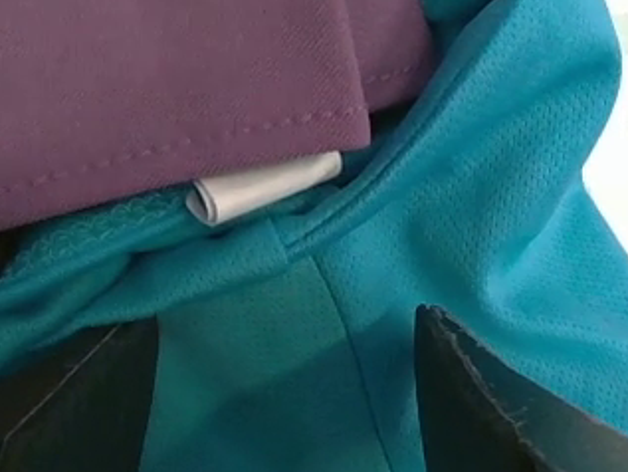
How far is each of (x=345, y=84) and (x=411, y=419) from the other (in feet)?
0.228

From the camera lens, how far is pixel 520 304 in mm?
154

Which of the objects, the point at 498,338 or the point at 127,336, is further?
the point at 498,338

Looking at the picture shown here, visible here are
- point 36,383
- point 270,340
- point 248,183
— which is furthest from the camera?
point 270,340

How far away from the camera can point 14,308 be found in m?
0.122

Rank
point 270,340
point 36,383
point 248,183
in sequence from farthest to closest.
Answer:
point 270,340
point 248,183
point 36,383

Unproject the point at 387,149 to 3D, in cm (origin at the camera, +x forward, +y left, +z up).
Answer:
(13.4, -1.3, 1.5)

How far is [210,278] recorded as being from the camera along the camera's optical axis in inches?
5.21

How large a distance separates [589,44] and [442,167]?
0.034 meters

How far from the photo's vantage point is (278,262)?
135 millimetres

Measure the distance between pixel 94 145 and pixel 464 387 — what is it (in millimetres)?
62

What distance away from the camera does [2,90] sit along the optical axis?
0.107m

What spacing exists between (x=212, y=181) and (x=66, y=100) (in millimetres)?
24

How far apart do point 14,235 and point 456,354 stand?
0.230ft

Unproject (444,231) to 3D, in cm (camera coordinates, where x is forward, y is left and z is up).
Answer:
(14.5, -2.5, 0.1)

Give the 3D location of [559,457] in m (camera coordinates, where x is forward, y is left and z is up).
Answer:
(0.078, -0.025, -0.022)

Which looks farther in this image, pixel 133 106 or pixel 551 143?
pixel 551 143

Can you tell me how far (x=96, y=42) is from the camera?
0.351ft

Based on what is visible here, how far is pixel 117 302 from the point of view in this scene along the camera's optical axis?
130mm

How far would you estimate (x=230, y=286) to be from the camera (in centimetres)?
13.4

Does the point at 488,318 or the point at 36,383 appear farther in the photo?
the point at 488,318

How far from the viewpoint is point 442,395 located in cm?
11.5

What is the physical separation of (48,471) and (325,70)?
0.066 m
